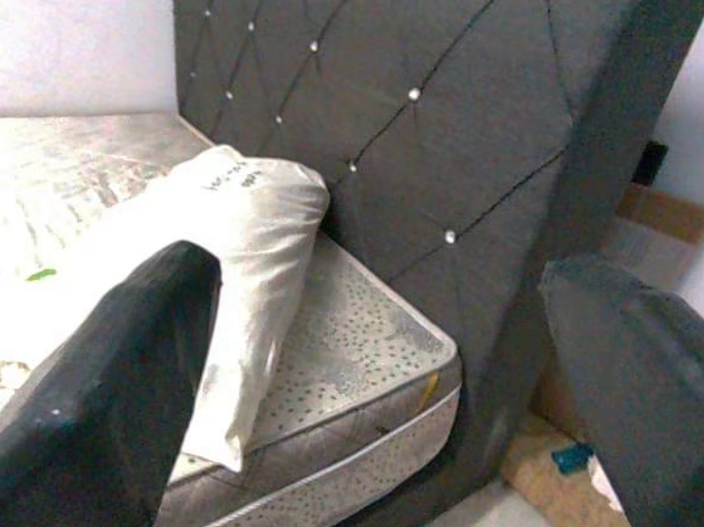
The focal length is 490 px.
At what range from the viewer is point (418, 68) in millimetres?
692

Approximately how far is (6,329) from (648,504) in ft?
2.109

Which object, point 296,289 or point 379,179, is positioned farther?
point 379,179

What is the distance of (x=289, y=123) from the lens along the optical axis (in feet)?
3.320

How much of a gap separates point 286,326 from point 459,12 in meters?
0.450

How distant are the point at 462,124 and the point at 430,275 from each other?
0.772 ft

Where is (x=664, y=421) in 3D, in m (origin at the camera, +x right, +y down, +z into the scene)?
(0.043, 0.022, 0.069)

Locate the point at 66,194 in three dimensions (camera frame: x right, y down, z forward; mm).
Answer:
(-583, -142, 995)

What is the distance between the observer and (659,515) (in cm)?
7.3

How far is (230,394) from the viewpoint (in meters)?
0.506

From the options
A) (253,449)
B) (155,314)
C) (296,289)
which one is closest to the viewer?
(155,314)

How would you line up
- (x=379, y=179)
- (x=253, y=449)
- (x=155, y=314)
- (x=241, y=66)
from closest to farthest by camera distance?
(x=155, y=314) → (x=253, y=449) → (x=379, y=179) → (x=241, y=66)

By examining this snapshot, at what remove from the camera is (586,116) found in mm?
532

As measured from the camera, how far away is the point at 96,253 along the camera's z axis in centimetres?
60.4

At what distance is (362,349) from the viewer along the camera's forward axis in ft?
2.341

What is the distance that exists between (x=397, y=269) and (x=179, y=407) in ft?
2.475

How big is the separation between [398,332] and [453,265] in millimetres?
131

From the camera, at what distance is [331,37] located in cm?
83.7

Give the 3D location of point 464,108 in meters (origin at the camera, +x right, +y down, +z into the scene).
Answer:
(0.147, -0.202, 0.643)

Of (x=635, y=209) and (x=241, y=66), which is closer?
(x=635, y=209)

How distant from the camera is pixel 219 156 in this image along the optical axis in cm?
85.2

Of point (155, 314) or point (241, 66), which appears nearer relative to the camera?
point (155, 314)

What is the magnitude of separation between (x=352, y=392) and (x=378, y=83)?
0.467 meters
